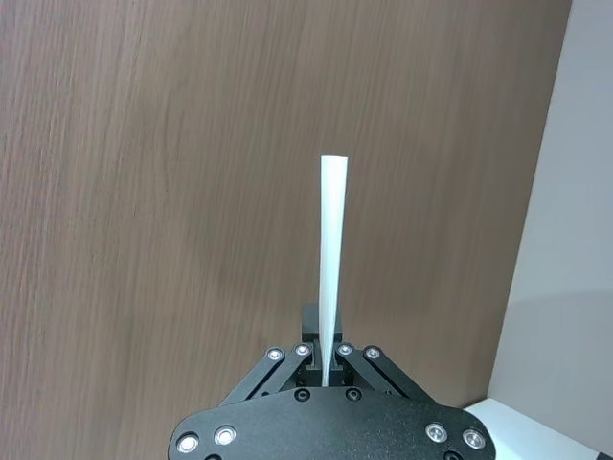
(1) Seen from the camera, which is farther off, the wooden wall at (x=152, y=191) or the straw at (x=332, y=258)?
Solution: The wooden wall
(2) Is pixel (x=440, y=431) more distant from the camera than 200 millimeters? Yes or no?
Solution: No
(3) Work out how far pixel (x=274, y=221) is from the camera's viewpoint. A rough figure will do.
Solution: 34 centimeters
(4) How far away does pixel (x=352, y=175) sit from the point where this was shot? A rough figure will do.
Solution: 39 centimeters
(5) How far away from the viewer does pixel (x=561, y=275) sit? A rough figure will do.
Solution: 60 centimeters
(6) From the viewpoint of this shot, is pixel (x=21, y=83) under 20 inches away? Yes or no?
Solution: Yes
